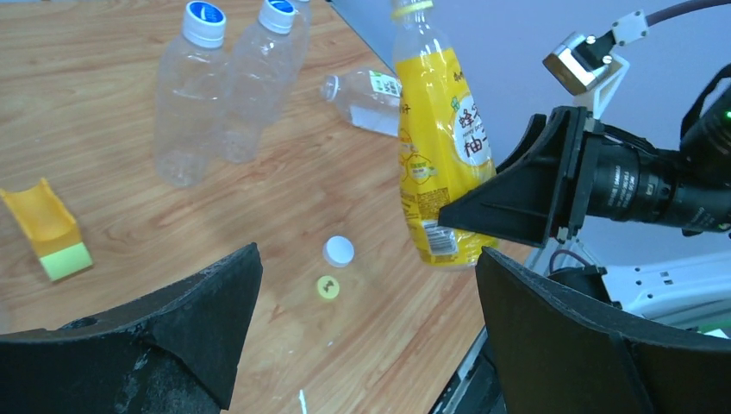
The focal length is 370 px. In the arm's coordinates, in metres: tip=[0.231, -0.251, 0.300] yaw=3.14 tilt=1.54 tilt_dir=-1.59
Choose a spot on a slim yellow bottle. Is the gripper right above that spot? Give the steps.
Slim yellow bottle: pixel (435, 147)
Spot straight below the gripper: (239, 389)
Error right in the picture ≈ 0.070 m
Error up in the picture ≈ 0.127 m
Picture right, in the arm's axes = (cos(yaw), sin(yaw)) = (cos(3.14), sin(3.14)) = (-1.000, 0.002)
Picture up, in the arm's axes = (-sin(yaw), cos(yaw)) = (-0.002, -1.000)
Move = error right · picture right + error up · picture up = 0.070 · (-1.000, 0.002) + 0.127 · (-0.002, -1.000) = (-0.070, -0.127) m
Goal = tip + move = (0.231, -0.251) + (-0.070, -0.127) = (0.161, -0.378) m
Length of the move = √((-0.070)² + (-0.127)²) = 0.145 m
Lined up (within 0.02 m)? 0.145 ≥ 0.02, so no
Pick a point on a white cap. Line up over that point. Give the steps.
White cap: pixel (339, 250)
Spot straight below the gripper: (239, 389)
Error right in the picture ≈ 0.087 m
Error up in the picture ≈ 0.170 m
Picture right, in the arm's axes = (cos(yaw), sin(yaw)) = (cos(3.14), sin(3.14)) = (-1.000, 0.002)
Picture up, in the arm's axes = (-sin(yaw), cos(yaw)) = (-0.002, -1.000)
Move = error right · picture right + error up · picture up = 0.087 · (-1.000, 0.002) + 0.170 · (-0.002, -1.000) = (-0.087, -0.170) m
Goal = tip + move = (0.231, -0.251) + (-0.087, -0.170) = (0.144, -0.421) m
Length of the move = √((-0.087)² + (-0.170)²) = 0.191 m
Lined up before the move (within 0.02 m)? 0.191 ≥ 0.02, so no
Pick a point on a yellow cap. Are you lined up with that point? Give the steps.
Yellow cap: pixel (328, 287)
Spot straight below the gripper: (239, 389)
Error right in the picture ≈ 0.078 m
Error up in the picture ≈ 0.120 m
Picture right, in the arm's axes = (cos(yaw), sin(yaw)) = (cos(3.14), sin(3.14)) = (-1.000, 0.002)
Picture up, in the arm's axes = (-sin(yaw), cos(yaw)) = (-0.002, -1.000)
Move = error right · picture right + error up · picture up = 0.078 · (-1.000, 0.002) + 0.120 · (-0.002, -1.000) = (-0.078, -0.120) m
Goal = tip + move = (0.231, -0.251) + (-0.078, -0.120) = (0.153, -0.371) m
Length of the move = √((-0.078)² + (-0.120)²) = 0.143 m
Lined up (within 0.02 m)? 0.143 ≥ 0.02, so no
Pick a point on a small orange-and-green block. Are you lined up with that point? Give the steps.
Small orange-and-green block: pixel (51, 231)
Spot straight below the gripper: (239, 389)
Error right in the picture ≈ -0.183 m
Error up in the picture ≈ 0.092 m
Picture right, in the arm's axes = (cos(yaw), sin(yaw)) = (cos(3.14), sin(3.14)) = (-1.000, 0.002)
Picture up, in the arm's axes = (-sin(yaw), cos(yaw)) = (-0.002, -1.000)
Move = error right · picture right + error up · picture up = -0.183 · (-1.000, 0.002) + 0.092 · (-0.002, -1.000) = (0.183, -0.092) m
Goal = tip + move = (0.231, -0.251) + (0.183, -0.092) = (0.414, -0.343) m
Length of the move = √(0.183² + (-0.092)²) = 0.205 m
Lined up (within 0.02 m)? 0.205 ≥ 0.02, so no
